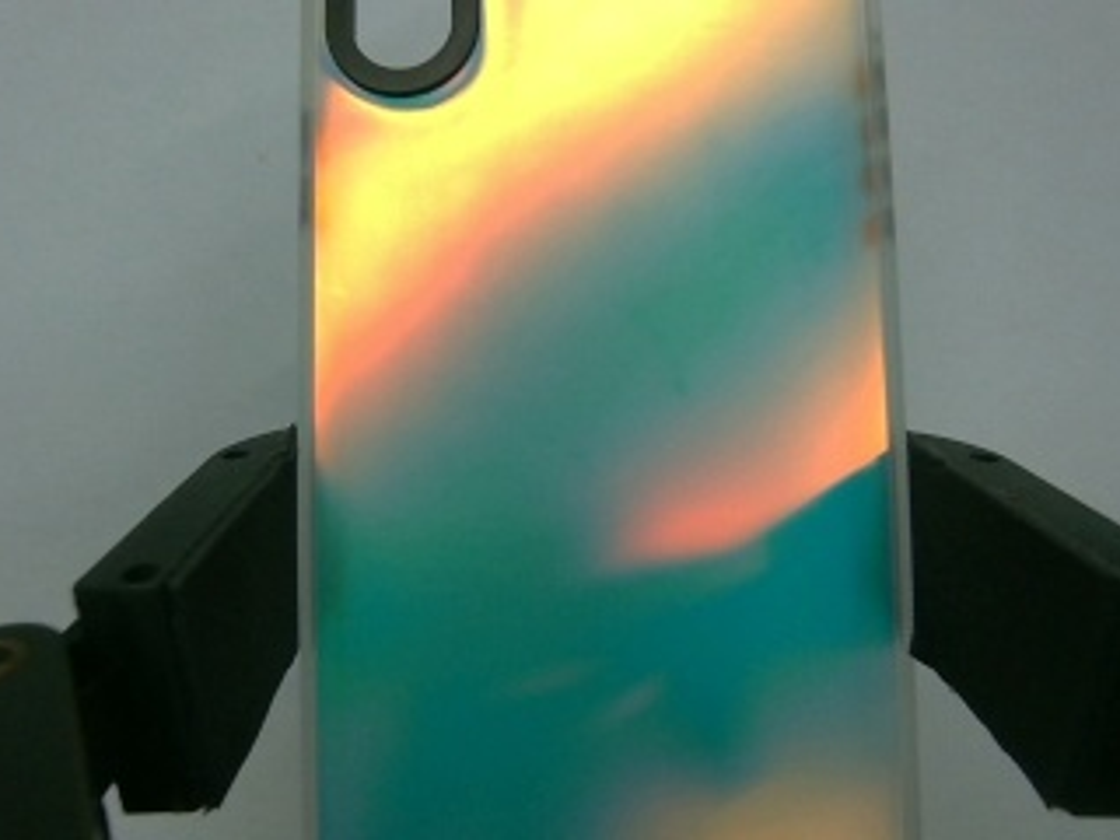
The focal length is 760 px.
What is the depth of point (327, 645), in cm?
7.8
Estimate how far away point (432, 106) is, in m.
0.08
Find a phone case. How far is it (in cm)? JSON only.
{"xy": [600, 456], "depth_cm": 8.0}
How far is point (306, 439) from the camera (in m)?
0.08
